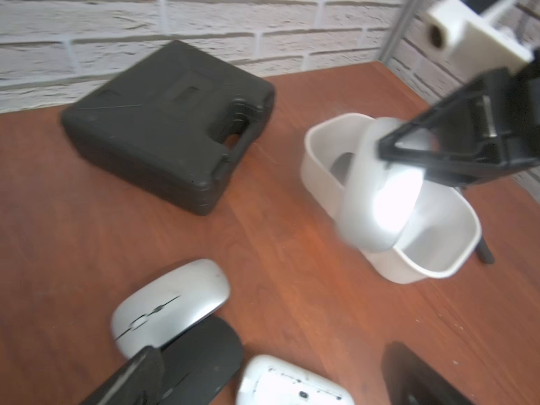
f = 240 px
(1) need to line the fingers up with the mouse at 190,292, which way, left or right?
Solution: left
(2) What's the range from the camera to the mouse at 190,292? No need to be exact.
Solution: 237 mm
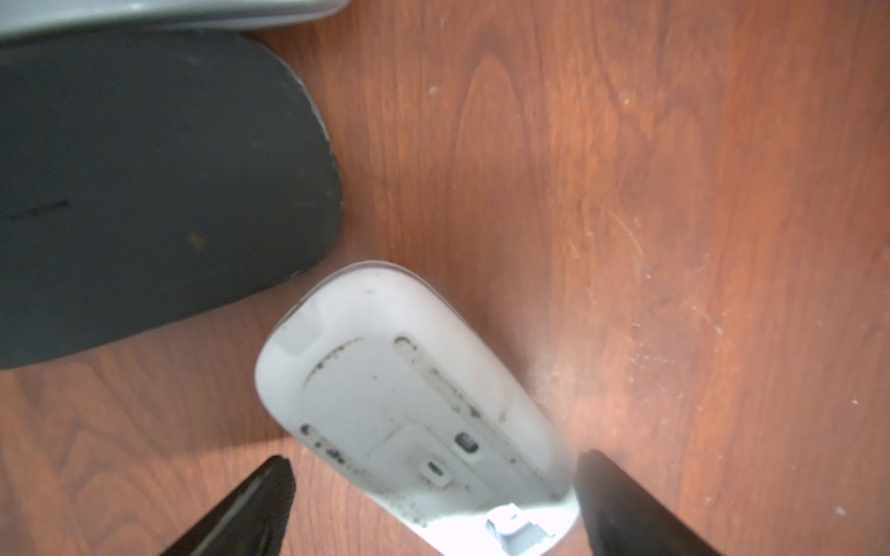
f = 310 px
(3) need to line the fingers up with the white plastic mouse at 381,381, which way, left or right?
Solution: left
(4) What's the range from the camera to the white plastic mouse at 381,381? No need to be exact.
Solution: 79 mm
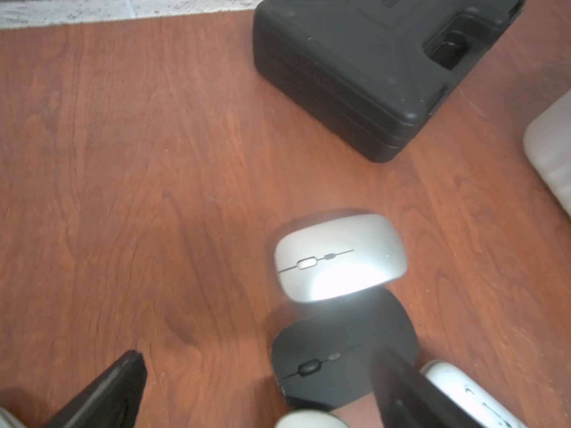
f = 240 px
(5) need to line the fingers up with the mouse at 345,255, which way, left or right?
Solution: right
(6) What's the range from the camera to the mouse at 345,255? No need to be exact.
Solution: 189 mm
